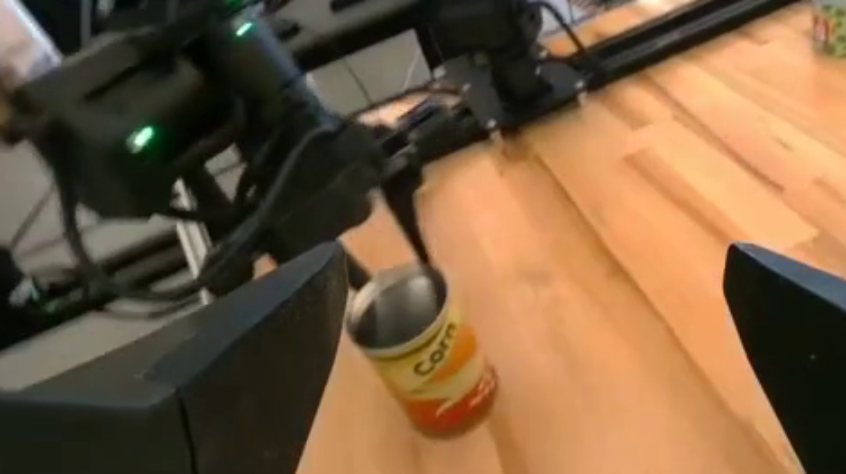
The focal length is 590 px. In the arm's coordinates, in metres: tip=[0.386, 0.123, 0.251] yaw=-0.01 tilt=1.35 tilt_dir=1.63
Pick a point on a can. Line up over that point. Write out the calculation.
Can: at (408, 328)
Spot straight below the gripper: below the image
Error right in the image ≈ -0.114 m
Error up in the image ≈ 0.148 m
Image right, in the arm's axes = (cos(yaw), sin(yaw)) = (cos(-0.01), sin(-0.01)) = (1.000, -0.010)
Image up, in the arm's axes = (-sin(yaw), cos(yaw)) = (0.010, 1.000)
Move = error right × image right + error up × image up = -0.114 × (1.000, -0.010) + 0.148 × (0.010, 1.000) = (-0.113, 0.149) m
Goal = tip + move = (0.386, 0.123) + (-0.113, 0.149) = (0.273, 0.272) m
Length of the move = √((-0.113)² + 0.149²) = 0.187 m
Already lined up (within 0.02 m)? 0.187 ≥ 0.02, so no
